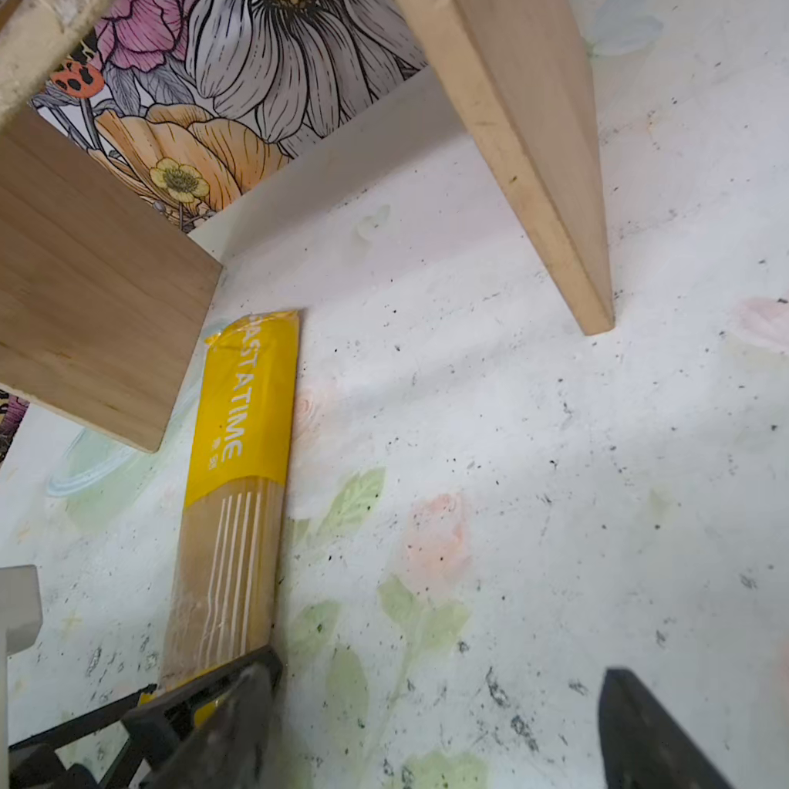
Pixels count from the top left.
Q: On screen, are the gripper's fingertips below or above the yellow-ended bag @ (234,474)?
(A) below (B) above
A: A
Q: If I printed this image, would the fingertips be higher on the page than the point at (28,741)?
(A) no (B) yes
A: B
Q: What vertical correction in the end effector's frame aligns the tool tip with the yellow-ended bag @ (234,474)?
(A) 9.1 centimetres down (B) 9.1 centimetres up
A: A
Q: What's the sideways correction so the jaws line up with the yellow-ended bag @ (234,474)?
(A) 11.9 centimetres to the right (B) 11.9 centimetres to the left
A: B
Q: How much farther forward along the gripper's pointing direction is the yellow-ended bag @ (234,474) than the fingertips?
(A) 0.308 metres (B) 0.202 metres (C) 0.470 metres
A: B
